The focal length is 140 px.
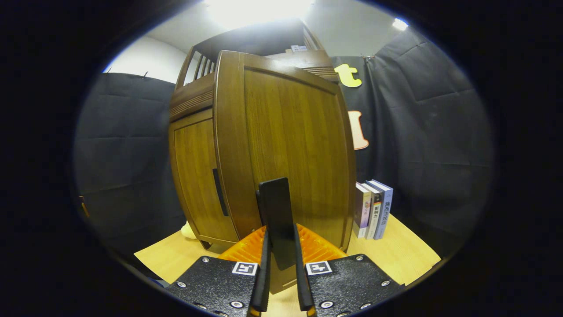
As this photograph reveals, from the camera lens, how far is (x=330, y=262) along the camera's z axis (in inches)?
2.45

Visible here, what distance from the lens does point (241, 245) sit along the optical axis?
9.0 centimetres

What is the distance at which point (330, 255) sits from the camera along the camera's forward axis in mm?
77

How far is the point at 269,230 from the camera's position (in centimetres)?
12.4

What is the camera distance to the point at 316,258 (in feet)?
0.248

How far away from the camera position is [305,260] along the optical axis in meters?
0.074

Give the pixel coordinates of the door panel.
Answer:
(290, 145)

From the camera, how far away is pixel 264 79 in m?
0.149
